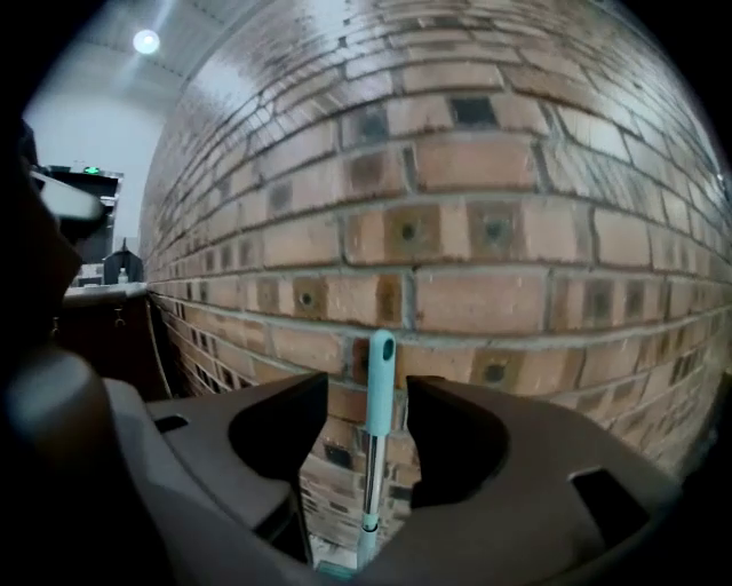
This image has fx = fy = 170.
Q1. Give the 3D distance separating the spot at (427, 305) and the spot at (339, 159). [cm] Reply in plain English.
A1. Just about 17.0 centimeters.

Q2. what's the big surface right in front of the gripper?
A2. a brick wall

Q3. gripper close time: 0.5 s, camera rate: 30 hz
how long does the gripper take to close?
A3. 0.5 s

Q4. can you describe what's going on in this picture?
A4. a gripper with dark pads is open around a pole with a light teal handle, which stands in front of a brick wall. off to the left there's a counter with a few things on it, a white wall and a round light up on the ceiling. the view is curved with dark edges, like a fisheye lens.

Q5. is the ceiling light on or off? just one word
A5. on

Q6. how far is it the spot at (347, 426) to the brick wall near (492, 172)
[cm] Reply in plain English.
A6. It's about 31.4 centimeters.

